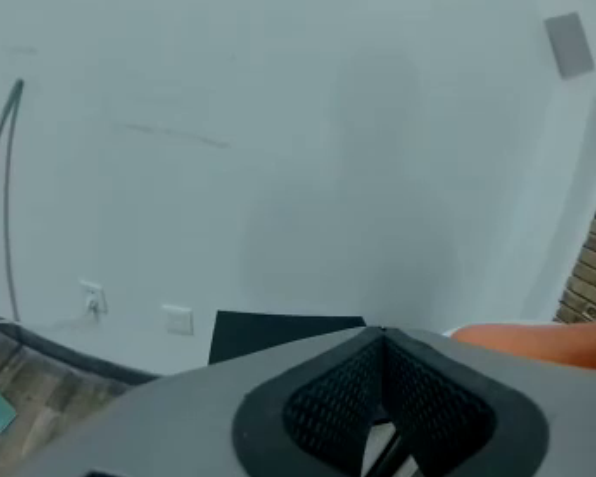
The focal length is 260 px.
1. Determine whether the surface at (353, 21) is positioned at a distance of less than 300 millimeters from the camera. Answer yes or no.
no
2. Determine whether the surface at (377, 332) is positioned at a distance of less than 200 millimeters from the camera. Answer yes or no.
yes
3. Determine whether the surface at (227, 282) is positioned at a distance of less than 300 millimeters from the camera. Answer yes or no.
no
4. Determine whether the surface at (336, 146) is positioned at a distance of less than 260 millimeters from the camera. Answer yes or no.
no
